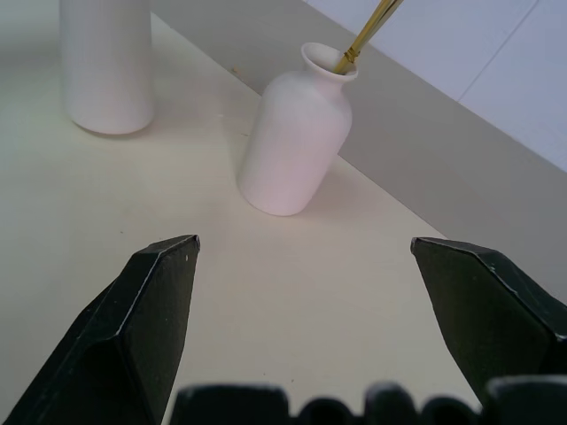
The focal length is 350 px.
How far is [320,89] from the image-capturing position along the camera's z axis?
25.1 centimetres

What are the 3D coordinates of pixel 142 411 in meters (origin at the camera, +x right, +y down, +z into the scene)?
(-0.026, 0.037, 0.064)

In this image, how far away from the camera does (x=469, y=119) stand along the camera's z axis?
0.668m

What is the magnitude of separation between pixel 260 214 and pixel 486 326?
264 mm

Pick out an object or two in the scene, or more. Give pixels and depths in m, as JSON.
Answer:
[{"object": "bottle vase", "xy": [292, 141], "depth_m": 0.272}]

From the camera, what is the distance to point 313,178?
30.7 cm

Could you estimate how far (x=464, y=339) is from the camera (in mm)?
78

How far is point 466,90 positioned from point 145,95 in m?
0.587

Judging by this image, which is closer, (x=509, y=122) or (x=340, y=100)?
(x=340, y=100)

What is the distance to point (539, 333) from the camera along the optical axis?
0.059 meters

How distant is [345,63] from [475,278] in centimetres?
22.7

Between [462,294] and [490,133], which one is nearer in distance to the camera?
[462,294]

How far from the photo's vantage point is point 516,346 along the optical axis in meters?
0.064

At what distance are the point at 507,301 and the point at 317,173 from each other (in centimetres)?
24.3

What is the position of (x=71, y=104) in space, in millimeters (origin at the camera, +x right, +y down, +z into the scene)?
(-180, -92, 300)

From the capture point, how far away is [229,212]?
1.035 ft

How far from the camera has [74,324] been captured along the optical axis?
0.198ft

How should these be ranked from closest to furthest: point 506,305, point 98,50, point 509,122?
point 506,305 < point 98,50 < point 509,122
